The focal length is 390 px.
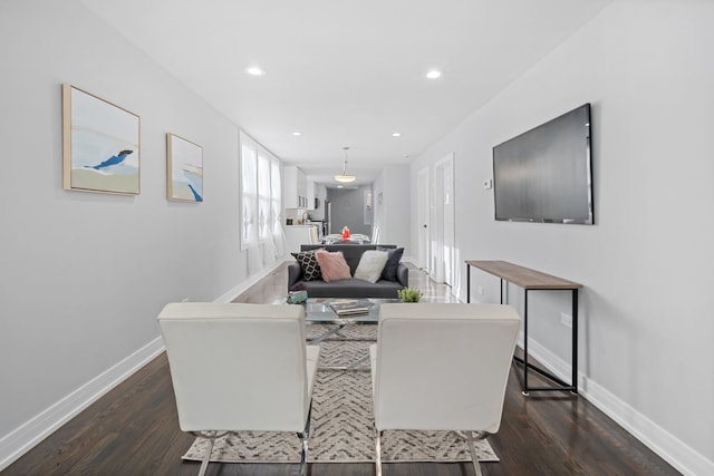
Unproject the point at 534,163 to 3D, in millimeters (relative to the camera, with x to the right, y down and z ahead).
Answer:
(1478, -621, 3205)

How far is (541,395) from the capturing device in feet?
8.59

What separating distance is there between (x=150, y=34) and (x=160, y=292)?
6.82ft

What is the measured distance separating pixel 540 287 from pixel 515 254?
1.16 m

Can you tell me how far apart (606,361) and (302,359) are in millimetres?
1994

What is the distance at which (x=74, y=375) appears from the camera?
7.79ft

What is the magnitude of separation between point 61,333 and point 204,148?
275cm

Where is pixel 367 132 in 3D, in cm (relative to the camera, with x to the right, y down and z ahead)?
(17, -168, 610)

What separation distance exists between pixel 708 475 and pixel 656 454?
249 millimetres

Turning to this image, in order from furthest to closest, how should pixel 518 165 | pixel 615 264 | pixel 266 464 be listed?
1. pixel 518 165
2. pixel 615 264
3. pixel 266 464

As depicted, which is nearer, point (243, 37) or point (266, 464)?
point (266, 464)

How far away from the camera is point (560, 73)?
9.64 feet

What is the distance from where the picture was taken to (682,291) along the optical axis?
1883mm

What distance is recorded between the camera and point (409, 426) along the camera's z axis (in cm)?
168

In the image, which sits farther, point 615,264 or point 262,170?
point 262,170

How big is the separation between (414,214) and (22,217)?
7909mm

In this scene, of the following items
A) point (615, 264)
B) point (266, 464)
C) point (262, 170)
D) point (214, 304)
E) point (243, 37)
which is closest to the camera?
point (214, 304)

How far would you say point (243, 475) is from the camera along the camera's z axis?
5.90 feet

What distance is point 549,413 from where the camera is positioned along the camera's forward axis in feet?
7.80

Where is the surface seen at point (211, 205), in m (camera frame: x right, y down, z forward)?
(-1.77, -0.39, 4.70)

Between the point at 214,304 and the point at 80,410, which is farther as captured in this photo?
the point at 80,410

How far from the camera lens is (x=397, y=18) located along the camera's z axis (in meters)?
2.58

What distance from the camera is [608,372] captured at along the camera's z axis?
7.89 ft
